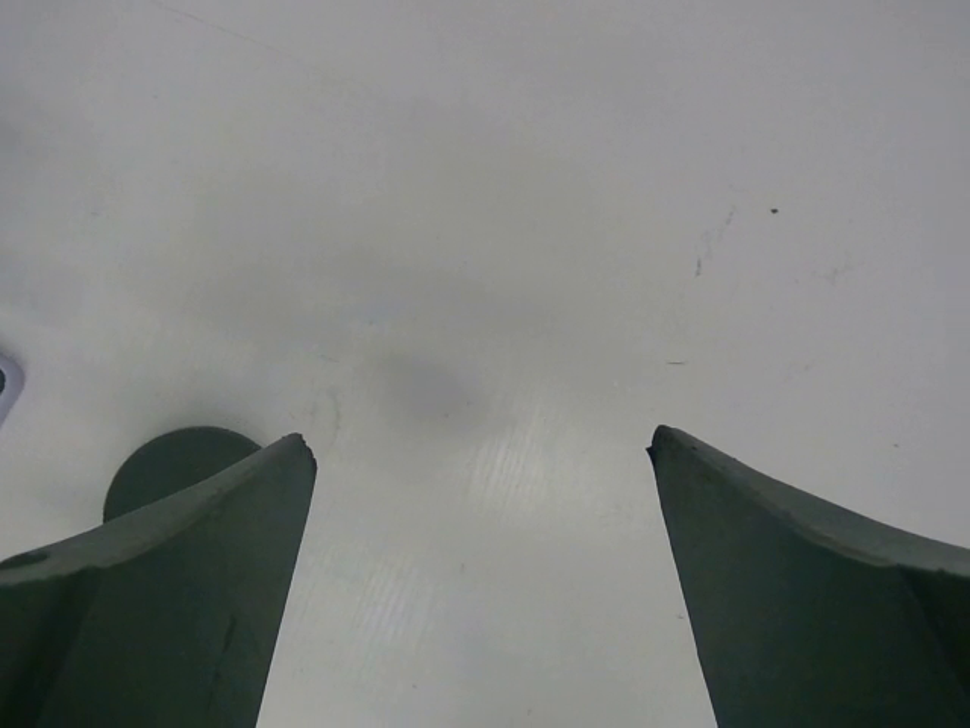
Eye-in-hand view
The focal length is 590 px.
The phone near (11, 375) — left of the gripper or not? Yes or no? yes
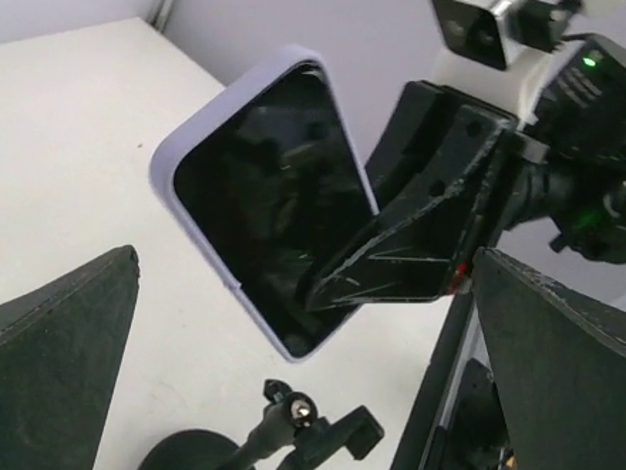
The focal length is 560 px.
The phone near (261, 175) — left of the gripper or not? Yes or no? yes
